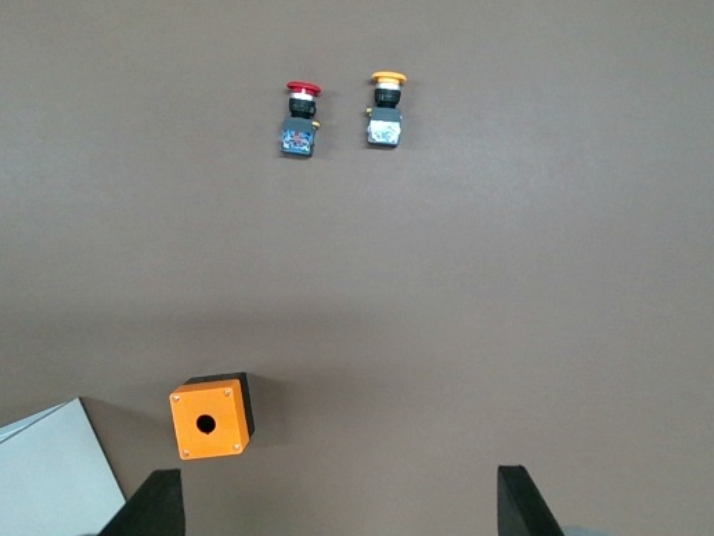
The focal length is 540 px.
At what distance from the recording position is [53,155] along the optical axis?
2.103 ft

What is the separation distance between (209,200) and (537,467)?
1.683 ft

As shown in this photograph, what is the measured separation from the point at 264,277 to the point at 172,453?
25.2cm

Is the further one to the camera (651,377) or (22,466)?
(651,377)

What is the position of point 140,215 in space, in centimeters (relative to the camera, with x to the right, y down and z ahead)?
(-25.6, -6.2, 64.3)

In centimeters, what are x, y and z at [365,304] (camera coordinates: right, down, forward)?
(1.1, 4.3, 63.9)

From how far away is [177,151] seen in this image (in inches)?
24.98

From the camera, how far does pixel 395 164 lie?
0.623 meters

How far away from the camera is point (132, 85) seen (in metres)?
0.630

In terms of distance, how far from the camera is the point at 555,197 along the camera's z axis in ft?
2.024

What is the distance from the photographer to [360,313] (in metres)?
0.640

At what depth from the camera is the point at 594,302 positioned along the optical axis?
2.050 ft

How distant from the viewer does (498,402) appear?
0.641 meters

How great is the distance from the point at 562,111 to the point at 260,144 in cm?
34.9

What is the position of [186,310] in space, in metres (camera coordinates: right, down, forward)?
(-0.205, 0.052, 0.650)

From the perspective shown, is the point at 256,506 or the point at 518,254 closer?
the point at 518,254

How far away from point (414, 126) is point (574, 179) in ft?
0.643

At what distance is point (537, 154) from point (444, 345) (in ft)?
0.813

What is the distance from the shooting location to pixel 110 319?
656mm

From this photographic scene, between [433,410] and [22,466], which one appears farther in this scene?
[433,410]

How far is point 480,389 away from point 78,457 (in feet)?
1.565
